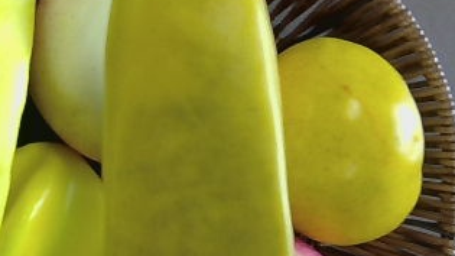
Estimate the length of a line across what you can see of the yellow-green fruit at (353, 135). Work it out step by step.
True size ≈ 7.3 cm
Edges: (346, 41), (362, 242)
Size in pixels = sqrt((362 - 346)^2 + (242 - 41)^2) = 202 px
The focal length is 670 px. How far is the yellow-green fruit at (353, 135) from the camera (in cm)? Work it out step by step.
Depth = focal length * true size / size in pixels = 670 * 7.3 / 202 = 24.2 cm
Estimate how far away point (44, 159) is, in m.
0.23
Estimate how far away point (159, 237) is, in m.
0.12
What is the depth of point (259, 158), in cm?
11.8
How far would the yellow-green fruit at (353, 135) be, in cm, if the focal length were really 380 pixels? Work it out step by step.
Depth = focal length * true size / size in pixels = 380 * 7.3 / 202 = 13.7 cm
